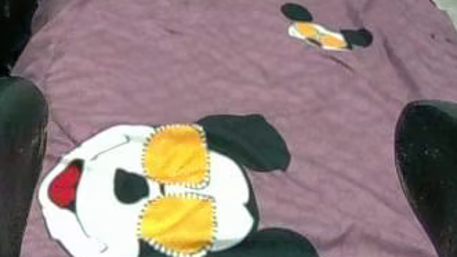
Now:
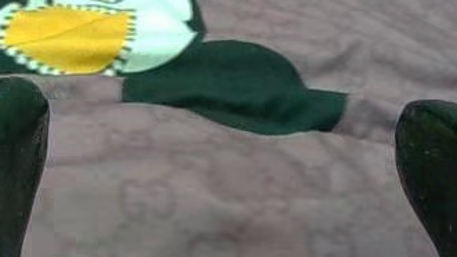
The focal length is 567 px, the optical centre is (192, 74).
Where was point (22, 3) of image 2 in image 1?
[147, 193]
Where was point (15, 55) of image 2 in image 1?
[153, 244]
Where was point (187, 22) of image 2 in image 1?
[246, 205]
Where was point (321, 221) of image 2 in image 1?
out of view
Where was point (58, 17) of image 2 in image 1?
[170, 207]
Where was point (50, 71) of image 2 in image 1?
[172, 253]
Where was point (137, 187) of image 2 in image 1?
out of view
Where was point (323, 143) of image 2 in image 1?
out of view
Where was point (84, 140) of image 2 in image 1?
out of view
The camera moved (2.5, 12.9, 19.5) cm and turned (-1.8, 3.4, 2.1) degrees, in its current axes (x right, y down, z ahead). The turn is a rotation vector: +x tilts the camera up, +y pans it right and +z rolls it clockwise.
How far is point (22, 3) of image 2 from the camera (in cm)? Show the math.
Match in image 1: (147, 193)
Lens distortion: small
With the camera's turn undone = (147, 193) rotated by (1.8, -3.4, -2.1) degrees = (117, 177)
Disparity in y = 177 − 3 = 174 px
Pixels from centre = 177 − 74 = 103 px
Depth = (focal length × move down − pixels from centre × move ahead) ÷ disparity = (567 × 12.9 − 103 × 19.5) ÷ 174 = (7314.3 − 2008.5) ÷ 174 = 5305.8 ÷ 174 = 30.5 cm
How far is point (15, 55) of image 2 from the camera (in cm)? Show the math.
Match in image 1: (153, 244)
Lens distortion: small
With the camera's turn undone = (153, 244) rotated by (1.8, -3.4, -2.1) degrees = (125, 228)
Disparity in y = 228 − 55 = 173 px
Pixels from centre = 228 − 74 = 154 px
Depth = (focal length × move down − pixels from centre × move ahead) ÷ disparity = (567 × 12.9 − 154 × 19.5) ÷ 173 = (7314.3 − 3003) ÷ 173 = 4311.3 ÷ 173 = 24.9 cm
